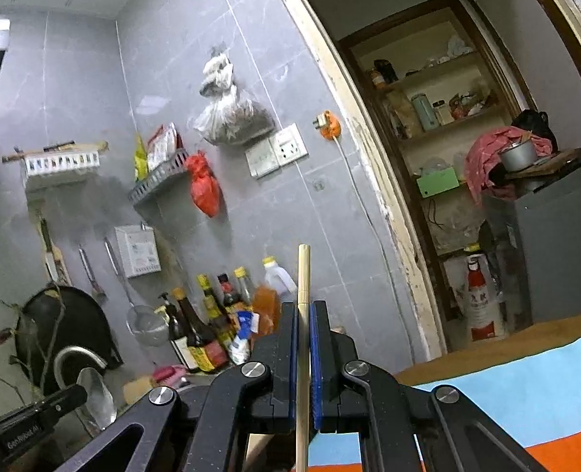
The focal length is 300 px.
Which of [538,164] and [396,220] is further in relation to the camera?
[538,164]

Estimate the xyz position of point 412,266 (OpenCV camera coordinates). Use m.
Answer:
(0.295, 0.073, 0.674)

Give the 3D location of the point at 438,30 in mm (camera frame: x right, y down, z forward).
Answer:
(1009, -1421, 1484)

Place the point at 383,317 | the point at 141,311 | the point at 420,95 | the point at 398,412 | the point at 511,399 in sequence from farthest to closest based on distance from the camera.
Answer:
the point at 420,95
the point at 141,311
the point at 383,317
the point at 511,399
the point at 398,412

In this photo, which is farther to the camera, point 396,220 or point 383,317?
point 383,317

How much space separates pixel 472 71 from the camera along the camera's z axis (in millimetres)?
1473

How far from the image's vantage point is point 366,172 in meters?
0.67

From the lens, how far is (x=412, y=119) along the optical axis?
1709 millimetres

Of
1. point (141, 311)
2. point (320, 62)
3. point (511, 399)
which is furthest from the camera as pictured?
point (141, 311)

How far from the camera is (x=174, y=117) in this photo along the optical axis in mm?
908

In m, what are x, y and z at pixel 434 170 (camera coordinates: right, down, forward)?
(0.901, -0.409, 1.667)

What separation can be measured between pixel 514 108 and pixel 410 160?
2.674 ft

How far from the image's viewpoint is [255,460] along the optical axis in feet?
1.29

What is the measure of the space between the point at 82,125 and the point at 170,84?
361 mm

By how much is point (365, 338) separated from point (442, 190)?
3.999ft

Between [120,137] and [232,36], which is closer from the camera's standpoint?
[232,36]

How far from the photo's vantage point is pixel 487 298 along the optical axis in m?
1.35

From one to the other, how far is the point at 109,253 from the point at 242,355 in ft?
1.73

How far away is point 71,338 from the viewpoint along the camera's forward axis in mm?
567

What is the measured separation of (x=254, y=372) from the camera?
0.08 metres

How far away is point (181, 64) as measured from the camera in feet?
2.78

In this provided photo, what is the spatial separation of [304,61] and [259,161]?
0.965 ft

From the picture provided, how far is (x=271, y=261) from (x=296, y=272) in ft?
0.27
